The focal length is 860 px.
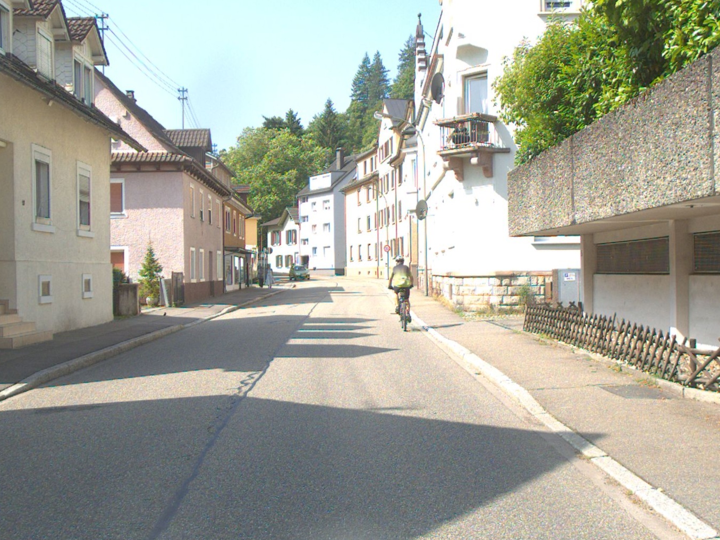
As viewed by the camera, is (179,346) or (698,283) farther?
(179,346)

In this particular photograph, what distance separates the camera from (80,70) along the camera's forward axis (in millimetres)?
22579

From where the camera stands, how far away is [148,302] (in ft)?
110

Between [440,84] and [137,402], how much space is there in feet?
80.2

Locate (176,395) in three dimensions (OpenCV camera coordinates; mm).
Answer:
(-2350, 1525, 10983)

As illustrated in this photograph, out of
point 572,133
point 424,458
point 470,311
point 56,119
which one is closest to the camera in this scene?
point 424,458

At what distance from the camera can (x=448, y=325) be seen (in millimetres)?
22097

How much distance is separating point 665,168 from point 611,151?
187 centimetres

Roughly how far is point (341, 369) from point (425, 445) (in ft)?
18.3

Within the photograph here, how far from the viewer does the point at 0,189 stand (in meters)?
18.0

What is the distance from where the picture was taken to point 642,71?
428 inches

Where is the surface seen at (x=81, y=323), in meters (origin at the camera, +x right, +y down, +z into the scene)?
(-7.13, 1.31, 21.97)

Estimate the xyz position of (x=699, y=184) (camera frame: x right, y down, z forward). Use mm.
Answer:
(3441, -829, 8666)

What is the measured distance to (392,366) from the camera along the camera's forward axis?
1346 centimetres

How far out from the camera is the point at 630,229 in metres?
15.8

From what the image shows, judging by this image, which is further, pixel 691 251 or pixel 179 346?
pixel 179 346

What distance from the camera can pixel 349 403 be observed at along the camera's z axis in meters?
9.73

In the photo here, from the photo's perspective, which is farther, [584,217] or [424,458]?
[584,217]

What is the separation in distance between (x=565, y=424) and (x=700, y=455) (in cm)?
161

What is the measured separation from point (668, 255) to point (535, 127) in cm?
328

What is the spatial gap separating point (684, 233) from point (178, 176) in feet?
84.9

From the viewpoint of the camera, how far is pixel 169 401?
10470 mm

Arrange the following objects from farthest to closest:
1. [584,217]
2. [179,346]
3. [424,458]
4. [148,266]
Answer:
[148,266], [179,346], [584,217], [424,458]
